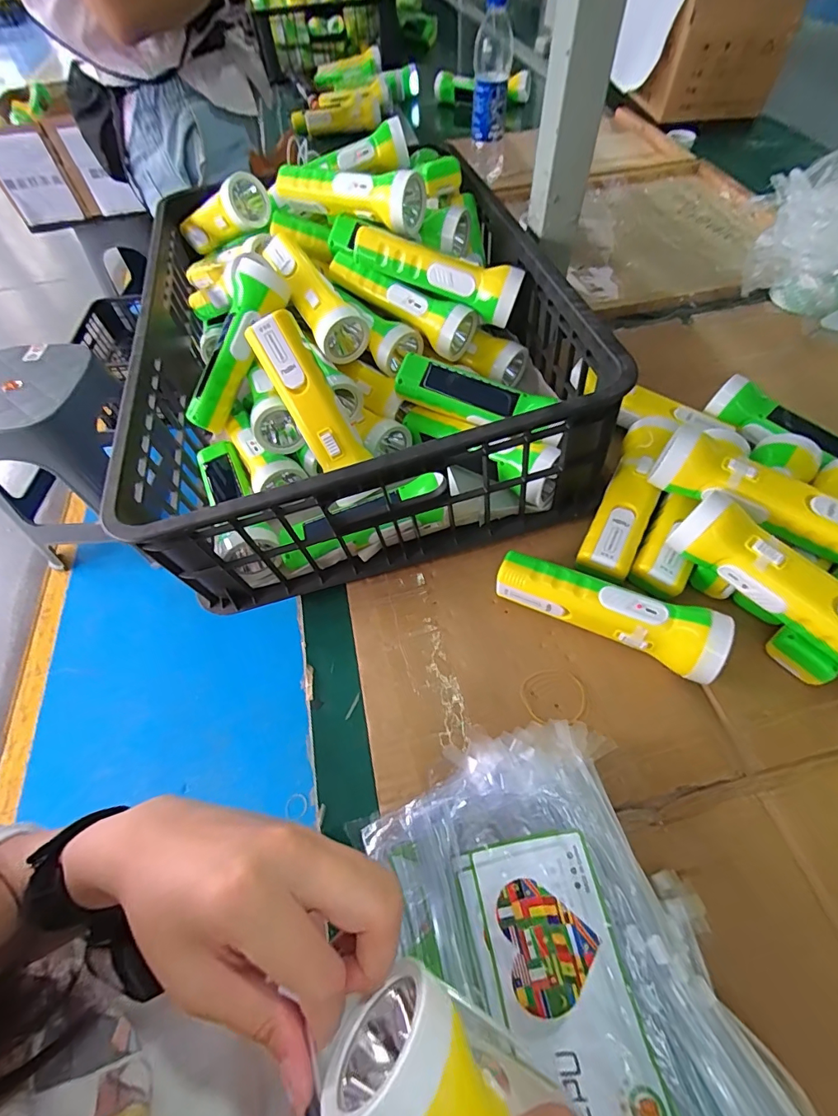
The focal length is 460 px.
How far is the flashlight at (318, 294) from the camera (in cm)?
49.6
